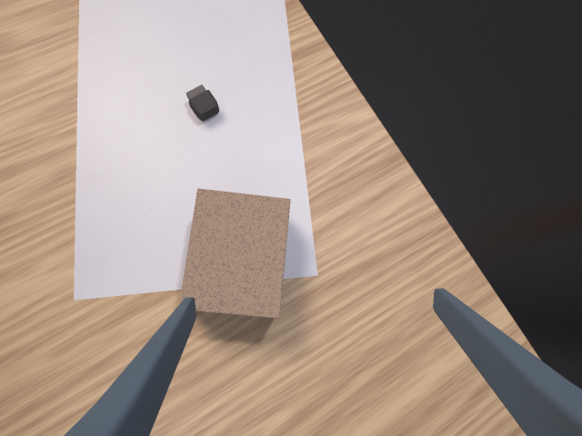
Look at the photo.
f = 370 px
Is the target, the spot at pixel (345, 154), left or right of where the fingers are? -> Right.
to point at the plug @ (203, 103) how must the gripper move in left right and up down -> Left 10.2 cm / up 8.4 cm.
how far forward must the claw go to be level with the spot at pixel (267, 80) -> 36.7 cm.
